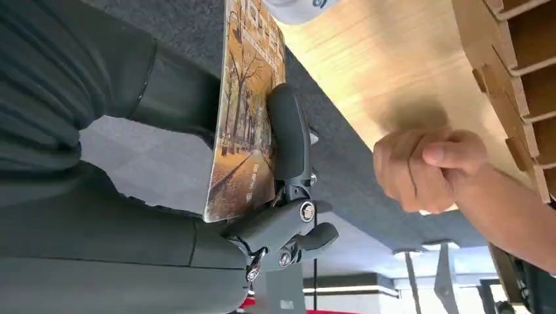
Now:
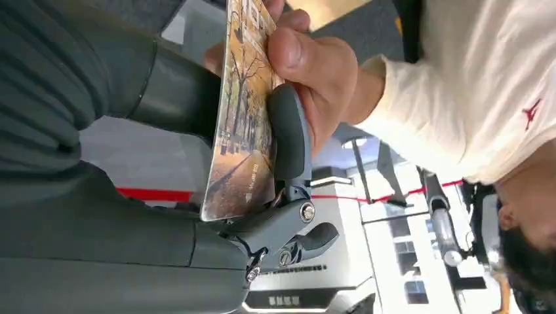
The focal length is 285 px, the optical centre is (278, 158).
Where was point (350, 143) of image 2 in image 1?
[402, 254]
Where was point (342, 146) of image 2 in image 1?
[393, 256]
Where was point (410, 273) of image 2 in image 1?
out of view
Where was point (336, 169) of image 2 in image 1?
[382, 276]
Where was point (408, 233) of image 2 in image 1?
out of view
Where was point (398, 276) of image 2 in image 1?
out of view
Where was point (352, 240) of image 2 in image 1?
out of view
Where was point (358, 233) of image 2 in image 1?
out of view
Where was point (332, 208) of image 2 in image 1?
out of view
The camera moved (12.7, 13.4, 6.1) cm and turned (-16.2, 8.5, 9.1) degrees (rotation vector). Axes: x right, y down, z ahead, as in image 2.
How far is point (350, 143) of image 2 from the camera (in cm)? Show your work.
In image 1: (402, 254)
Lens distortion: small
Corrected for the turn = (402, 254) rotated by (16.2, -8.5, -9.1) degrees = (356, 152)
Parallax in y = 152 - 143 = 9 px, too small to triangulate
Depth ~ 397.9 cm
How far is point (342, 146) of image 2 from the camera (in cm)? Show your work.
In image 1: (393, 256)
Lens distortion: small
Corrected for the turn = (393, 256) rotated by (16.2, -8.5, -9.1) degrees = (349, 155)
Parallax in y = 155 - 146 = 9 px, too small to triangulate
Depth ~ 416.1 cm
